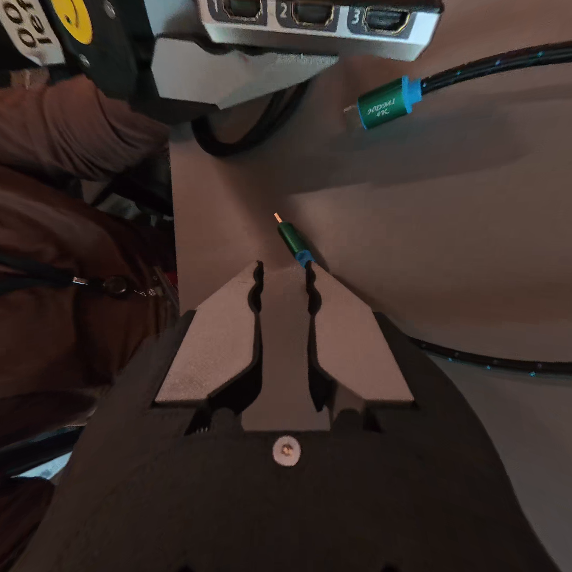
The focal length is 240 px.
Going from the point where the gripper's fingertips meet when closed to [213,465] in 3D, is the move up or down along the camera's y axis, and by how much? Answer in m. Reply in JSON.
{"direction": "down", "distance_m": 0.049}

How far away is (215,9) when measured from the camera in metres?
0.09

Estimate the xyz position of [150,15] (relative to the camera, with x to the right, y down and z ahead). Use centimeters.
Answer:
(-7.1, -14.2, 12.6)

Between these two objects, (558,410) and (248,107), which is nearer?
(558,410)

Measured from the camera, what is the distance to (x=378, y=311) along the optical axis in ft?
0.48

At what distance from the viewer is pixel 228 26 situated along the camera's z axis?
0.09 meters

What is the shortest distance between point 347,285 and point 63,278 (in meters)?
0.37

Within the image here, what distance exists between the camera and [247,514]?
1.63 inches

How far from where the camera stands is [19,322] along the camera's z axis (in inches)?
10.93

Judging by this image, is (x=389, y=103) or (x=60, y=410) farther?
(x=60, y=410)

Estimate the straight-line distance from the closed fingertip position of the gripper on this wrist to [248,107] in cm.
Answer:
15.2

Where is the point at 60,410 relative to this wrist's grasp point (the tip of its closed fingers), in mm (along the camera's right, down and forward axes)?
(-294, 176, 160)

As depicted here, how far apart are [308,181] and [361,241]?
0.06 metres

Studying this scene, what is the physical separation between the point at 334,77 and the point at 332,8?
101 millimetres

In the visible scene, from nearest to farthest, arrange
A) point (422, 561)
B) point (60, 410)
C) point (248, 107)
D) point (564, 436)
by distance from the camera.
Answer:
point (422, 561) → point (564, 436) → point (248, 107) → point (60, 410)

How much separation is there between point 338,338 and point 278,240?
11.7 cm

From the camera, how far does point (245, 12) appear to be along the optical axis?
90mm

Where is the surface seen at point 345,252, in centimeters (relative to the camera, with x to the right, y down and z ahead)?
(3.9, -2.2, 15.9)

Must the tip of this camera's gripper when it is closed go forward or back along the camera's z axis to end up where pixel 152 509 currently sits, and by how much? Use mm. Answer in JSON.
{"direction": "back", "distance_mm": 111}

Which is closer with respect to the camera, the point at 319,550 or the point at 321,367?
the point at 319,550

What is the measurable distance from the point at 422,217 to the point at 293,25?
10.7 centimetres

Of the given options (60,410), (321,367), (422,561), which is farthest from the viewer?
(60,410)

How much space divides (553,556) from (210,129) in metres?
0.35

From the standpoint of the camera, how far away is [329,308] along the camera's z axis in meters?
0.10

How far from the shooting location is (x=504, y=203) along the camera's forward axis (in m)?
0.12

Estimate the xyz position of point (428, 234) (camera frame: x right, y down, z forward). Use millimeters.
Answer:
(81, -30, 137)

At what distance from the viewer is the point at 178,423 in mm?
58
